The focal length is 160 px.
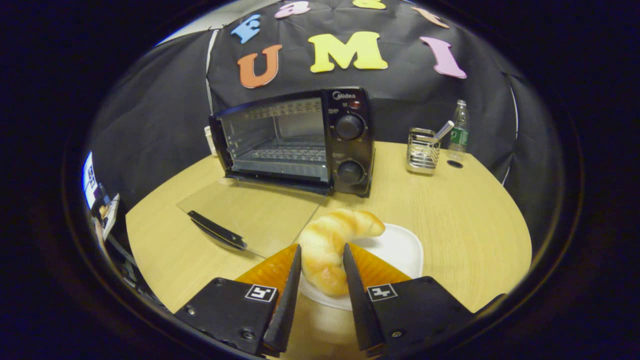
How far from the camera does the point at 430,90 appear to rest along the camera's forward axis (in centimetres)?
43.0

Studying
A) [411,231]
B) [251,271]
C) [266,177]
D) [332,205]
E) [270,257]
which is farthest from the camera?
[266,177]

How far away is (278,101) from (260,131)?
0.686 ft

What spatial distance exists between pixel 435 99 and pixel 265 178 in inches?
27.59

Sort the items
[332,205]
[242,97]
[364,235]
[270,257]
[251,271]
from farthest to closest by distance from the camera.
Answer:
[242,97]
[332,205]
[364,235]
[270,257]
[251,271]

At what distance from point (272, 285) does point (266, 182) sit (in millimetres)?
252

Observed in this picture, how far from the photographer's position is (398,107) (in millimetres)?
529

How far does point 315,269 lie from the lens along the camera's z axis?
0.111 metres

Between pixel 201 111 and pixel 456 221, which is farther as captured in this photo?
pixel 201 111

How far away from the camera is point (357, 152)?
8.71 inches

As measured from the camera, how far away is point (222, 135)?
0.285m

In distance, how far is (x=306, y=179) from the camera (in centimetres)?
29.1

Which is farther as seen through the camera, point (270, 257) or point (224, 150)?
point (224, 150)

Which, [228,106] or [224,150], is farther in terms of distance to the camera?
[228,106]

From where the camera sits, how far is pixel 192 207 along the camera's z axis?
0.274 meters

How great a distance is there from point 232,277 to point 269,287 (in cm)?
12.8

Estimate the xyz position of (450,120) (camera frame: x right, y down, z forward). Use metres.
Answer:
(0.533, -0.298, 0.454)

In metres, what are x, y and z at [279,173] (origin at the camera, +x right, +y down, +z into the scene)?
(-0.082, -0.023, 0.309)

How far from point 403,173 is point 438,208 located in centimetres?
13.8

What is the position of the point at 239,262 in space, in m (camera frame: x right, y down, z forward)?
(-0.106, 0.117, 0.166)

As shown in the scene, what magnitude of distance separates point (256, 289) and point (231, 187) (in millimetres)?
333

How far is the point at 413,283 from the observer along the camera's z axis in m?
0.064

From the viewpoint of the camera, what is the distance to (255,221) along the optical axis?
237 mm
